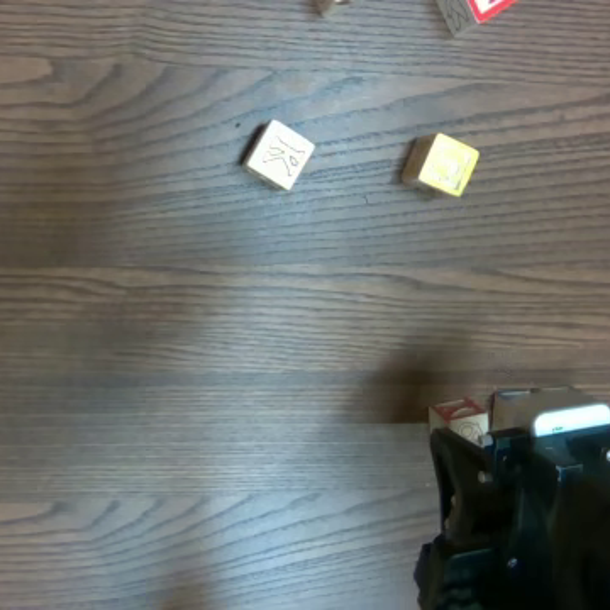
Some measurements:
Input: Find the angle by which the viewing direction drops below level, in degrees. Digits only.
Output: 73
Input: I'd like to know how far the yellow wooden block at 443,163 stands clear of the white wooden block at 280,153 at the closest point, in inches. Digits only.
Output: 2.5
